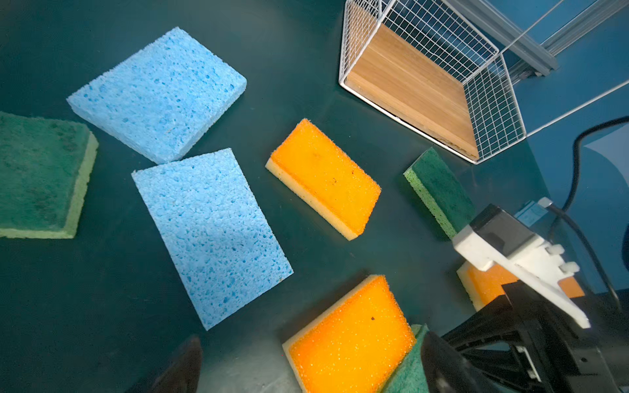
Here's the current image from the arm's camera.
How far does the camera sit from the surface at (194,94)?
7.7 inches
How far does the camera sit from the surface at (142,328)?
5.7 inches
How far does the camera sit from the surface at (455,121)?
15.5 inches
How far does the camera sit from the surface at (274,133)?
9.3 inches
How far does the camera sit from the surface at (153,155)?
6.6 inches
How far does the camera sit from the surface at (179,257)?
6.0 inches
